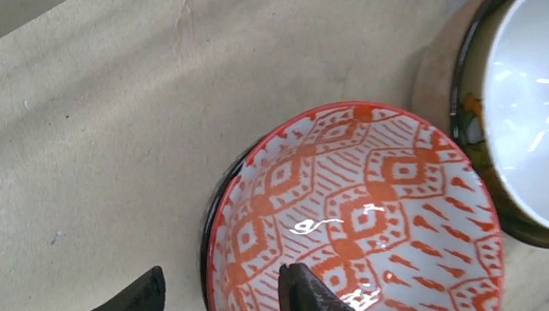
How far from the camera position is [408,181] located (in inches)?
7.42

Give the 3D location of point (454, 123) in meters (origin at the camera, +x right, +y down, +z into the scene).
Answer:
(0.073, -0.013, 0.190)

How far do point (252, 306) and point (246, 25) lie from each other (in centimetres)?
13.2

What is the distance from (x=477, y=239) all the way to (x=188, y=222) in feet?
0.41

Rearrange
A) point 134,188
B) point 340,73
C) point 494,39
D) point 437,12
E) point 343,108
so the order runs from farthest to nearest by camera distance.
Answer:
point 437,12, point 340,73, point 134,188, point 494,39, point 343,108

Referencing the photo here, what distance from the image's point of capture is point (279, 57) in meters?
0.23

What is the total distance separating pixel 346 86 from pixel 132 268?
0.465 feet

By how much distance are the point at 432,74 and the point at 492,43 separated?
27mm

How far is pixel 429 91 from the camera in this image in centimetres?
20.6

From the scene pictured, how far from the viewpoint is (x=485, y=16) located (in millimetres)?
192

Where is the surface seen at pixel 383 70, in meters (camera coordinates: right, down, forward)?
(0.058, -0.045, 0.252)

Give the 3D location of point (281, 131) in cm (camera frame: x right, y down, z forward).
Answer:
(0.2, -0.8, 15.1)

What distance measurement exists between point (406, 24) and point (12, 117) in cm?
20.3

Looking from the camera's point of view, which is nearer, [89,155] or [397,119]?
[397,119]

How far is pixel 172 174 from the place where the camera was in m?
0.21

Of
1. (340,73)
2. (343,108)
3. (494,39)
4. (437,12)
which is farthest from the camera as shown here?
(437,12)

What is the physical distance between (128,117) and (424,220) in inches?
5.41

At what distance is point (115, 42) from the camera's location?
0.670 ft

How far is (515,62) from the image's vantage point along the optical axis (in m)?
0.23

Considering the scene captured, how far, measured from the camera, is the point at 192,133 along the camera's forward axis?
0.22 meters

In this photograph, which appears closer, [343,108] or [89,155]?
[343,108]

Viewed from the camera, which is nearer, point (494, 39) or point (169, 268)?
point (494, 39)

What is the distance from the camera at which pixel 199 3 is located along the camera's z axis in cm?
21.7
